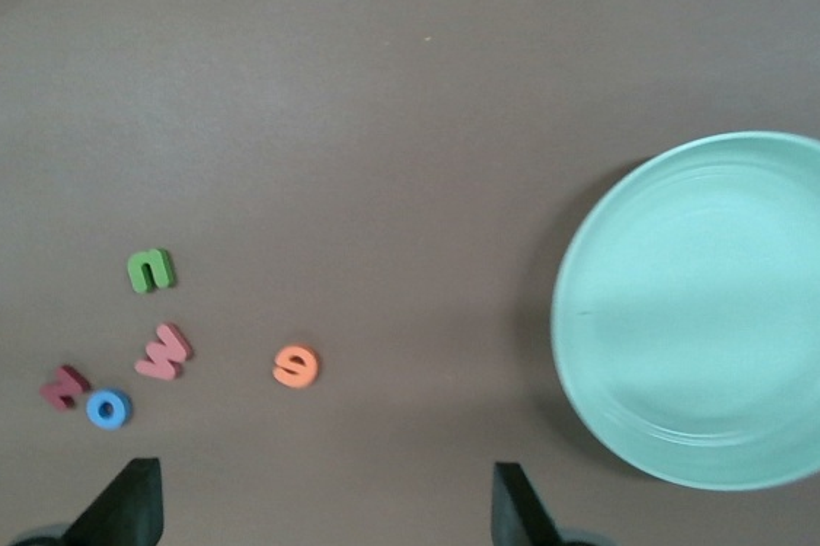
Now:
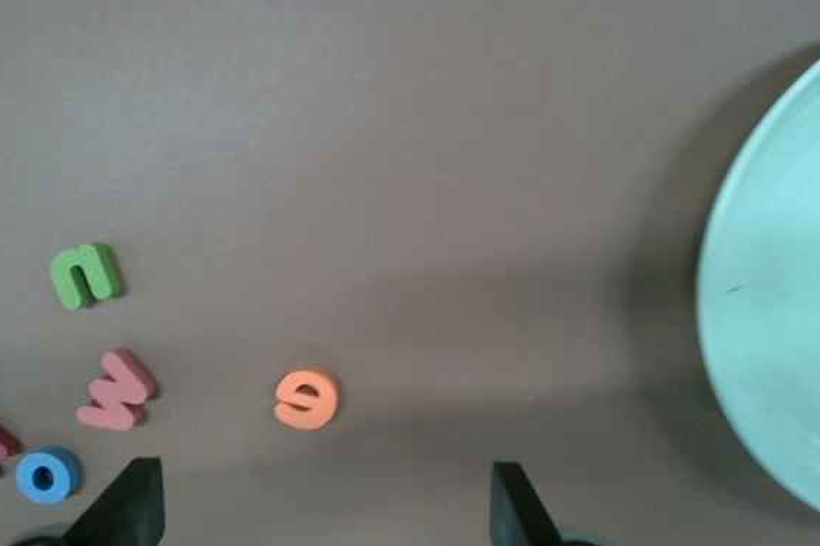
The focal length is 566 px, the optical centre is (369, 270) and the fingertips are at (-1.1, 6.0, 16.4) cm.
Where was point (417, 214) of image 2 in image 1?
[379, 247]
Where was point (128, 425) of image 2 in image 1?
[171, 376]
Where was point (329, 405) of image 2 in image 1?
[312, 372]
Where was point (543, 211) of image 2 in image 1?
[463, 256]
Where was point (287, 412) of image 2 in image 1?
[282, 374]
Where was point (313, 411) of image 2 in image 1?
[300, 375]
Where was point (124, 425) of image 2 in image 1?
[168, 376]
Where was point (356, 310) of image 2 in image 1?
[334, 308]
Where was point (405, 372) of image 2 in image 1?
[365, 353]
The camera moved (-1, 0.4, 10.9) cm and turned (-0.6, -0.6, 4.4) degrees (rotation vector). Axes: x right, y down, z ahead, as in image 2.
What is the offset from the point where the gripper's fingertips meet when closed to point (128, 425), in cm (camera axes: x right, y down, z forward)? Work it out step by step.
In image 1: (171, 376)
Lens distortion: small
Corrected for the turn = (171, 376) rotated by (0.6, 0.6, -4.4) degrees = (186, 384)
Parallax in x = 186 − 128 = 58 px
Pixels from centre = 186 − 369 = -183 px
Depth = (focal length × move right − pixels from centre × move ahead) ÷ parallax = (566 × (-1) − (-183) × 10.9) ÷ 58 = (-566 − (-1994.7)) ÷ 58 = 1428.7 ÷ 58 = 24.6 cm
Right of the camera = (x − centre x) × depth ÷ focal length = (128 − 369) × 24.6 ÷ 566 = -10.5 cm
Down from the camera = (y − centre y) × depth ÷ focal length = (425 − 270) × 24.6 ÷ 566 = 6.7 cm
Offset = (right, down, depth) − fingertips = (-10.5, 6.7, 24.6) − (-1.1, 6.0, 16.4) = (-9.4, 0.7, 8.2) cm
Would the fingertips close on that exact spot? no
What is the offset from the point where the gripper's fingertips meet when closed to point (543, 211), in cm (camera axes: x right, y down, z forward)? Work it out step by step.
In image 1: (463, 256)
Lens distortion: small
Corrected for the turn = (463, 256) rotated by (0.6, 0.6, -4.4) degrees = (468, 243)
Parallax in x = 468 − 543 = -75 px
Pixels from centre = 468 − 369 = 99 px
Depth = (focal length × move right − pixels from centre × move ahead) ÷ parallax = (566 × (-1) − 99 × 10.9) ÷ (-75) = (-566 − 1079.1) ÷ (-75) = -1645.1 ÷ (-75) = 21.9 cm
Right of the camera = (x − centre x) × depth ÷ focal length = (543 − 369) × 21.9 ÷ 566 = 6.7 cm
Down from the camera = (y − centre y) × depth ÷ focal length = (211 − 270) × 21.9 ÷ 566 = -2.3 cm
Offset = (right, down, depth) − fingertips = (6.7, -2.3, 21.9) − (-1.1, 6.0, 16.4) = (7.8, -8.3, 5.5) cm
Would the fingertips close on that exact spot? no
